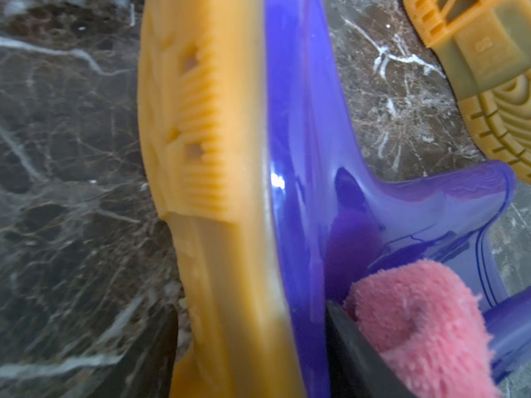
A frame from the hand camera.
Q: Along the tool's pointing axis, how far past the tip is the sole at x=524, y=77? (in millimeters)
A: about 147 millimeters
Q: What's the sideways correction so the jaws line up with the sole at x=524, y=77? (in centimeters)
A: 22.4 centimeters right
